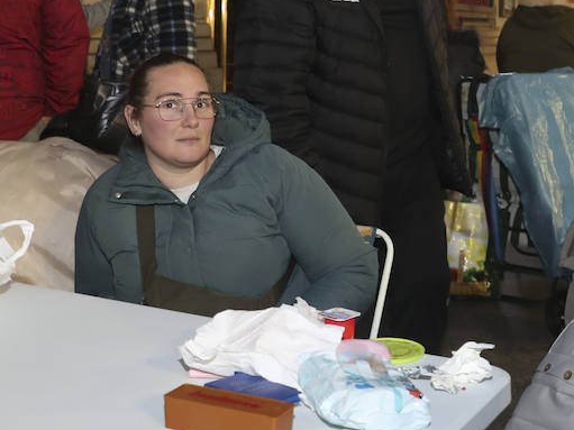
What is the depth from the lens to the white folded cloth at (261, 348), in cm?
225.4
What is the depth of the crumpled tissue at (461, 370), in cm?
225.8
